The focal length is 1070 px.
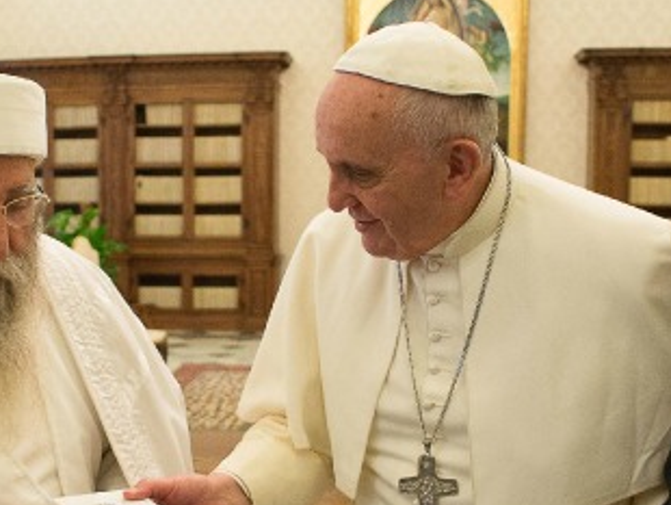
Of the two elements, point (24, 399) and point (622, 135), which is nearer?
point (24, 399)

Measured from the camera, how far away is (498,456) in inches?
71.7

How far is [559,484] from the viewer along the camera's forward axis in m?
1.79

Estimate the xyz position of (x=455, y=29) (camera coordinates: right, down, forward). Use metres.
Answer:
(1.25, -2.29, 11.25)

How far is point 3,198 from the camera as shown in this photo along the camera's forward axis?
2135 millimetres

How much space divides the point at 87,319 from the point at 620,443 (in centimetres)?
112

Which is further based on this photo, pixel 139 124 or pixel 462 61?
pixel 139 124

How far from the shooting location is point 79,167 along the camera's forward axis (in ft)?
38.6

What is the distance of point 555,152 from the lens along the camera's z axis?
11244mm

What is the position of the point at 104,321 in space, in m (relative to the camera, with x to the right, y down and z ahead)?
(-0.49, 0.15, 2.30)

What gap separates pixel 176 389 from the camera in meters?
2.42

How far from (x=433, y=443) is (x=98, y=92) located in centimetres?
1021

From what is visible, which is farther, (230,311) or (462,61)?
(230,311)

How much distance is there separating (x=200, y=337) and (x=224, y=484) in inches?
377

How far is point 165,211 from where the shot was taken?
459 inches

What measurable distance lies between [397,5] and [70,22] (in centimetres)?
358

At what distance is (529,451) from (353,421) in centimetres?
33

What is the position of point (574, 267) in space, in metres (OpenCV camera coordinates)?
(0.43, 0.03, 1.92)

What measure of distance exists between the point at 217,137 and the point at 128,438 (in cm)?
949

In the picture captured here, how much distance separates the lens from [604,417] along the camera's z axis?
1.83 metres

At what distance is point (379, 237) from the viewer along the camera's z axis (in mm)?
1875
